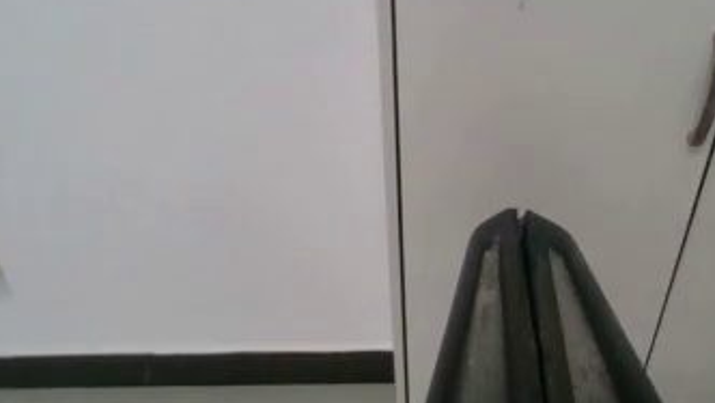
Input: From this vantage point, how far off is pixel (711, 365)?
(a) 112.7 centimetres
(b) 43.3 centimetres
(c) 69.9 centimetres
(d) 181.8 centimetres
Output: c
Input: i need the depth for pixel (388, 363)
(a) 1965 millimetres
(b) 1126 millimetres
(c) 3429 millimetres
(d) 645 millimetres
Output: b
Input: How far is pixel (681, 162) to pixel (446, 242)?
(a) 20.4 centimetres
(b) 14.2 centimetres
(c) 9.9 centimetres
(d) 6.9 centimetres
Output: a
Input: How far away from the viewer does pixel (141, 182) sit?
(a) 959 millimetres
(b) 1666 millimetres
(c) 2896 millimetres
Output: a
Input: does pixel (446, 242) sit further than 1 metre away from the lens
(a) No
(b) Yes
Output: a
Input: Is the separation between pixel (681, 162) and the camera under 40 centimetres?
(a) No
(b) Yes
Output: a
